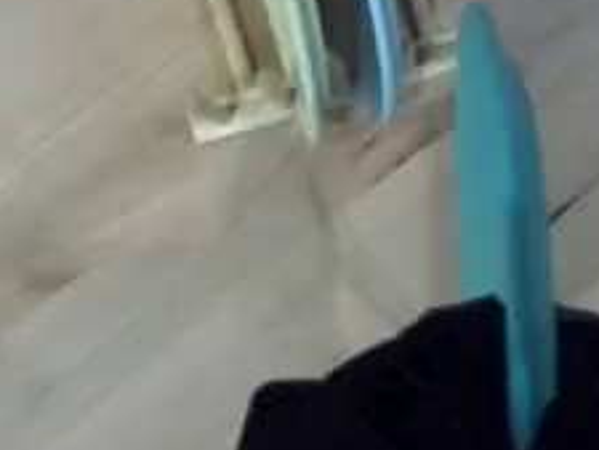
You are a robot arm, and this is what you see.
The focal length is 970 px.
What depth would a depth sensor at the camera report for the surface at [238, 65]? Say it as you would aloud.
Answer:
four hundred seventeen millimetres
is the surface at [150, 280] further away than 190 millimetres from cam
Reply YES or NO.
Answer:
YES
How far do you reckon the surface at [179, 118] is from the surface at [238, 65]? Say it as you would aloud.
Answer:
thirty-three millimetres
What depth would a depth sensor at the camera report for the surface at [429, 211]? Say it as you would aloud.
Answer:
four hundred fourteen millimetres
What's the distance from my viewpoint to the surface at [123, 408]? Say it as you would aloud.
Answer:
four hundred thirty-one millimetres
